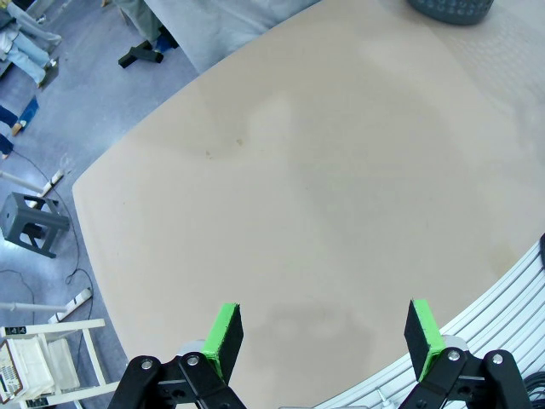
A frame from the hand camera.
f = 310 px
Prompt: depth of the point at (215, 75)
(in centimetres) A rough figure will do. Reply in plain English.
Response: The point at (215, 75) is at a depth of 54 cm.

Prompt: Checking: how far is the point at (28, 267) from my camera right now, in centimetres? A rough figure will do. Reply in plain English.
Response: The point at (28, 267) appears at a camera distance of 176 cm.

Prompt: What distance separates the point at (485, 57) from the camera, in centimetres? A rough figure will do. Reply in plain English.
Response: Looking through the camera, the point at (485, 57) is about 40 cm away.

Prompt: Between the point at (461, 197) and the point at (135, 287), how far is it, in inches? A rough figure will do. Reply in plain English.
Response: distance from the point at (135, 287) to the point at (461, 197) is roughly 21 in

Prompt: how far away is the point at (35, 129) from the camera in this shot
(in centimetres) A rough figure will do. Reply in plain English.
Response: The point at (35, 129) has a depth from the camera of 214 cm.

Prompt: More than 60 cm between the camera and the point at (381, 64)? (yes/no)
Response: no

